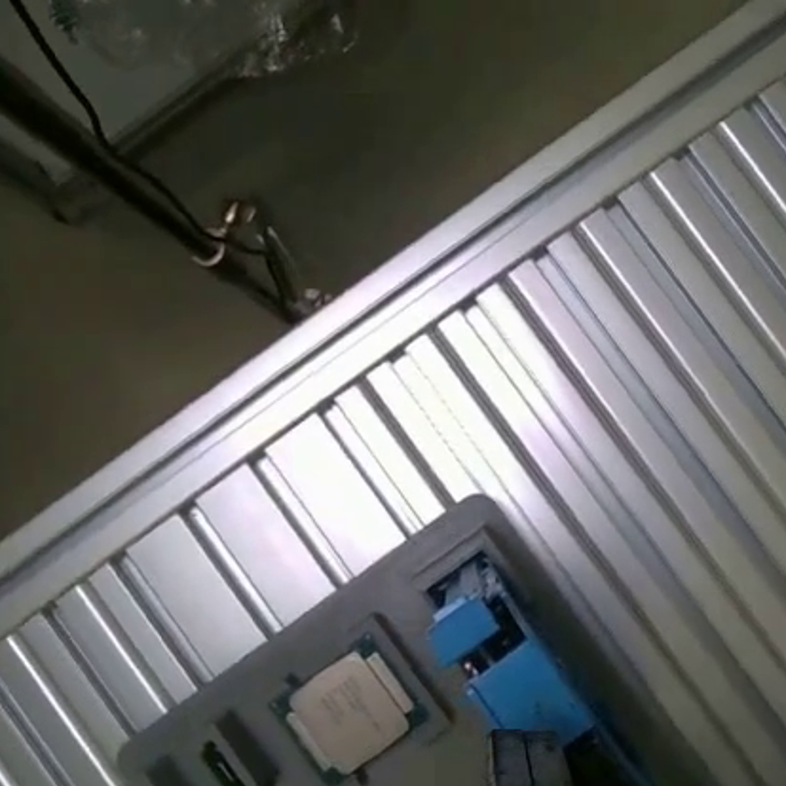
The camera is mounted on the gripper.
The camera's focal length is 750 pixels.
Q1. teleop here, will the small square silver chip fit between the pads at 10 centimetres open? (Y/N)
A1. Y

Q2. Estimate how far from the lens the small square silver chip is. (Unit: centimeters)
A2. 31.2 centimetres

